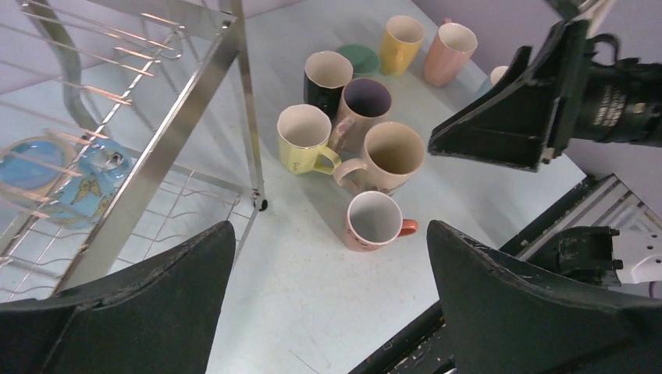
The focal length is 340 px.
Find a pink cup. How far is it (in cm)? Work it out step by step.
Position in the image: (453, 46)
Opposite edges: (430, 47), (464, 64)
Apparent span = sqrt((464 - 430)^2 + (64 - 47)^2) = 38 px
Physical span: about 7.6 cm
Depth = focal length * physical span / apparent span = 340 * 7.6 / 38 = 68.0 cm
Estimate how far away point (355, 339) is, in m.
0.501
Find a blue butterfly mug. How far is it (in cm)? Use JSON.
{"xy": [83, 188], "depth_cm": 40.5}
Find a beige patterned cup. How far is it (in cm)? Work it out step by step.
Position in the image: (389, 161)
Opposite edges: (357, 192), (411, 129)
Apparent span = sqrt((411 - 357)^2 + (192 - 129)^2) = 83 px
Physical span: about 13.5 cm
Depth = focal length * physical span / apparent span = 340 * 13.5 / 83 = 55.3 cm
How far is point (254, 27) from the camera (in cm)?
74.1
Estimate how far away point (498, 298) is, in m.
0.086
